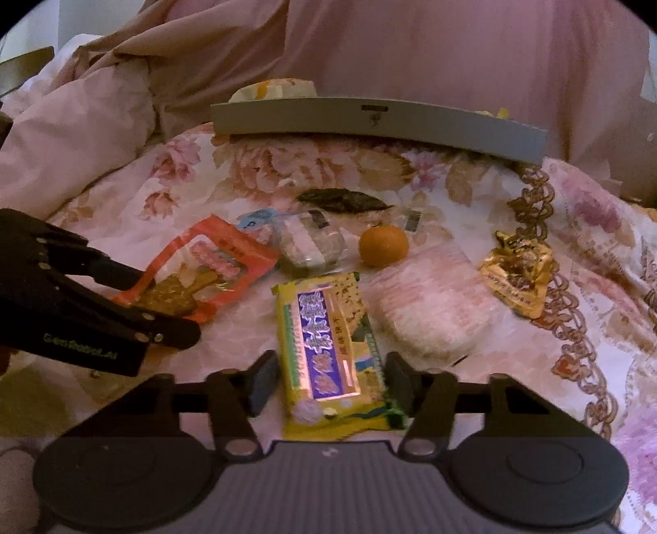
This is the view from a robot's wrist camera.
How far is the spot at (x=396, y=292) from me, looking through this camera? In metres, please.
Looks like 0.183 metres.
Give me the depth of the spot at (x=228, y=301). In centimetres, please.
I'd say 19.1 centimetres.
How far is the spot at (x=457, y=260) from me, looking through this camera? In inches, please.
7.8 inches, roughly.
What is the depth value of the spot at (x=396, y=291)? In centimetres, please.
18.3 centimetres or so.
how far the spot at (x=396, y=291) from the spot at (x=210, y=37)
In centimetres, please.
Looks like 46.7 centimetres.
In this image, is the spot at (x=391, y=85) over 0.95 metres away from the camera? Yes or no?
no
